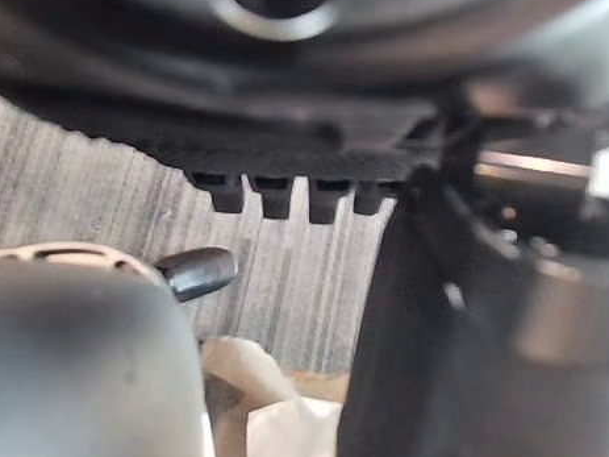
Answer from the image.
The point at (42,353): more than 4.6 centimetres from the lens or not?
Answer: Yes.
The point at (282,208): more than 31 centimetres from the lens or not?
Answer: No.
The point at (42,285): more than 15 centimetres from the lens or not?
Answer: No.
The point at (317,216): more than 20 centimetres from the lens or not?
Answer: No.
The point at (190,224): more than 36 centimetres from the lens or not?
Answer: Yes.
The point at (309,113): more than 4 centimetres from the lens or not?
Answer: Yes.
